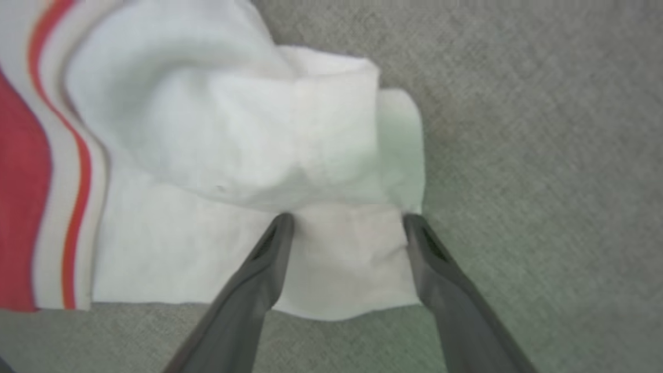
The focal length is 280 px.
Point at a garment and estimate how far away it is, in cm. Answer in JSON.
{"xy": [168, 80], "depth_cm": 8.4}
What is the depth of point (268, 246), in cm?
9.1
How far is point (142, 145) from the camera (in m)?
0.092
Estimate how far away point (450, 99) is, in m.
0.089
